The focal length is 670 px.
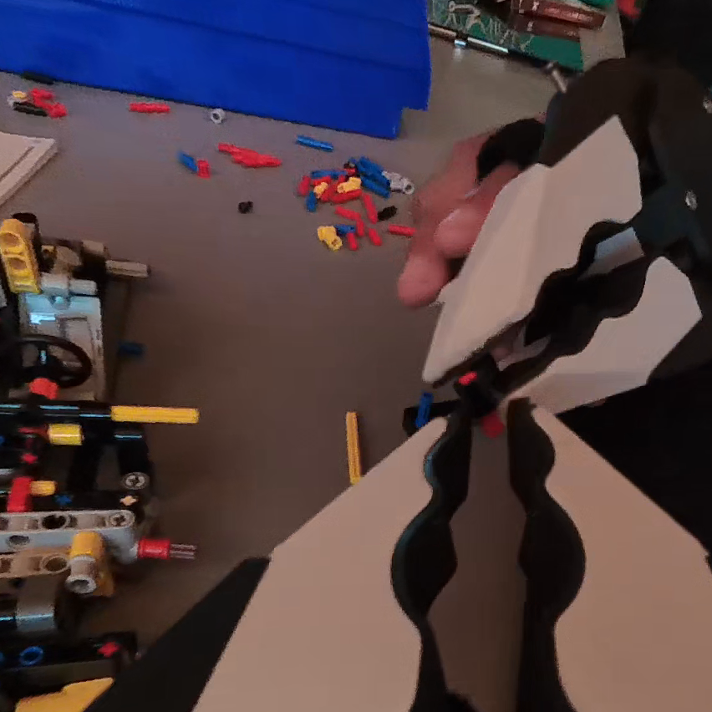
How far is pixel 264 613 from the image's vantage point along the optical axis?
0.281ft

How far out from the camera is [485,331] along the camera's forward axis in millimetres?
154

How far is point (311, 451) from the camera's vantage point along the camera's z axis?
27.2 centimetres

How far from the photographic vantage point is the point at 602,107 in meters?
0.20

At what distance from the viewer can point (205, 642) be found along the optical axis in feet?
0.27

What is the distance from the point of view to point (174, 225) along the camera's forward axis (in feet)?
1.33

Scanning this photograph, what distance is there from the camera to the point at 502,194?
17.7 cm
